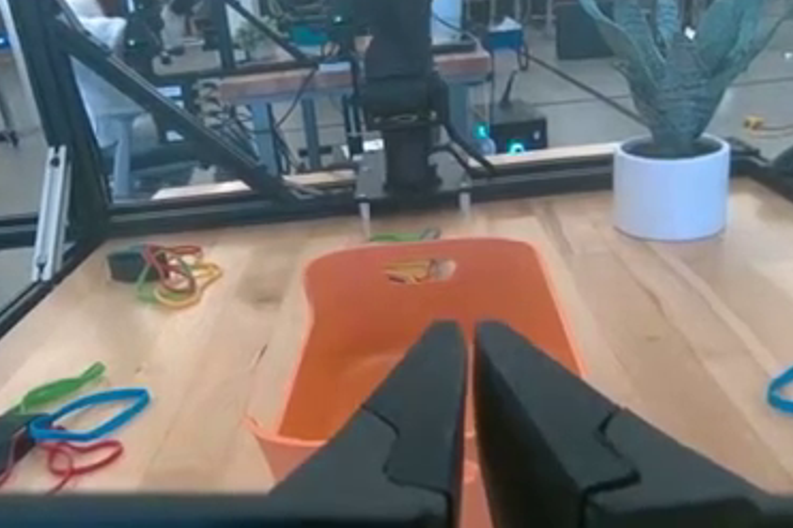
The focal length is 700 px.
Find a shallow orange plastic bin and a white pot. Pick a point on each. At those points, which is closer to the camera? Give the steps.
Shallow orange plastic bin: at (383, 289), depth ≈ 45.1 cm
White pot: at (667, 189), depth ≈ 58.8 cm
Comparison: 45.1 < 58.8
Answer: shallow orange plastic bin
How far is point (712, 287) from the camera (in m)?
0.522
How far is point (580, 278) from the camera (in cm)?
55.9
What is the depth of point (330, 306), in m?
0.440
